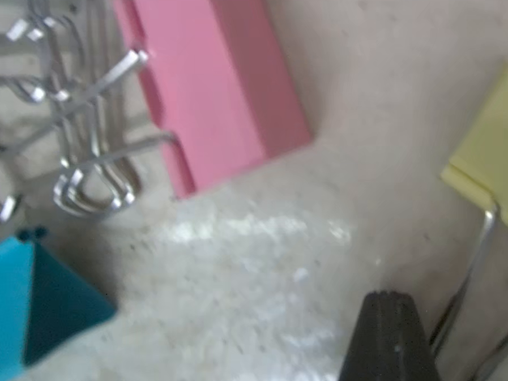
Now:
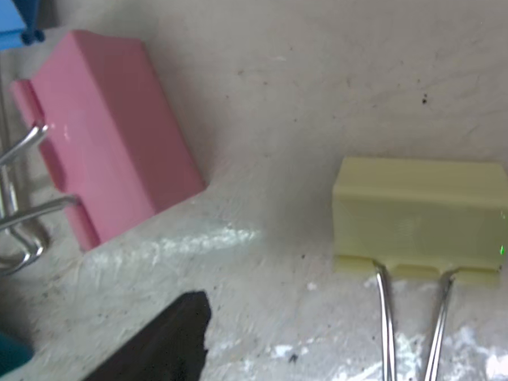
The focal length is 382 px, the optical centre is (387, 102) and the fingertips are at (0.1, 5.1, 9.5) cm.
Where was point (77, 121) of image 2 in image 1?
[181, 46]
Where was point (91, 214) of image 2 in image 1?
[188, 157]
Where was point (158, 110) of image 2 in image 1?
[268, 41]
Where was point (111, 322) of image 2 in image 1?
[199, 288]
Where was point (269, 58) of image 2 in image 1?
out of view
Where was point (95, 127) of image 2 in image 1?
[201, 51]
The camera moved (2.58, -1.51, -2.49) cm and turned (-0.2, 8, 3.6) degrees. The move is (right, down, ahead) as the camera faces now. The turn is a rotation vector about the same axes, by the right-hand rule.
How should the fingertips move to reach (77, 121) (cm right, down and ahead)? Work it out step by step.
In image 1: (181, 46)
Lens distortion: small
Corrected for the turn = (181, 46) rotated by (0.2, -8, -3.6) degrees = (102, 55)
Disparity in y = 55 - 121 = -66 px
Pixels from centre = 55 - 102 = -47 px
Depth = (focal length * move down - pixels from centre * move ahead) / disparity = (382 * (-1.51) - (-47) * (-2.49)) / (-66) = (-576.82 - 117.03) / (-66) = -693.85 / (-66) = 10.5 cm
Right of the camera = (x - centre x) * depth / focal length = (77 - 387) * 10.5 / 382 = -8.5 cm
Down from the camera = (y - centre y) * depth / focal length = (121 - 102) * 10.5 / 382 = 0.5 cm
Offset = (right, down, depth) - fingertips = (-8.5, 0.5, 10.5) - (0.1, 5.1, 9.5) = (-8.6, -4.6, 1.0) cm
Is that point where the fingertips would close? no
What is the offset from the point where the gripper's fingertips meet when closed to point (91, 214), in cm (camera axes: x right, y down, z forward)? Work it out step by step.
In image 1: (188, 157)
Lens distortion: small, but non-square pixels can throw off triangulation
Estimated depth: about 11.1 cm
Right of the camera: about -8.6 cm
Down from the camera: about 3.1 cm
Offset = (right, down, depth) - fingertips = (-8.6, 3.1, 11.1) - (0.1, 5.1, 9.5) = (-8.7, -2.0, 1.6) cm
Is that point where the fingertips would close? no
